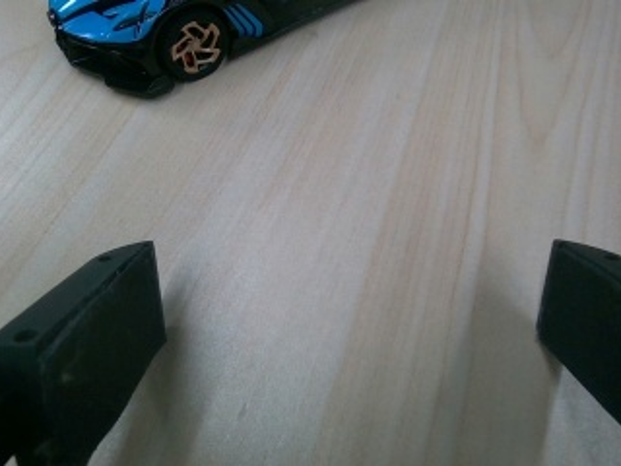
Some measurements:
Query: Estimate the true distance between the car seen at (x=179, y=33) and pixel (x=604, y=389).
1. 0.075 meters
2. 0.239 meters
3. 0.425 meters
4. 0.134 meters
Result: 4
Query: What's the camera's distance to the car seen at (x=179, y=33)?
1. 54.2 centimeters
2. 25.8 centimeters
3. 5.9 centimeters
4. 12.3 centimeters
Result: 4
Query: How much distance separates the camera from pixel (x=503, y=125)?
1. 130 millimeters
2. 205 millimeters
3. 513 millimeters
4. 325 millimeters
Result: 1
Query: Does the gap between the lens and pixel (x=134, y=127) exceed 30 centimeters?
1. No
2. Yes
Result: 1
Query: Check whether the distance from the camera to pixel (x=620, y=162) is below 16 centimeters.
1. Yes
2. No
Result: 1
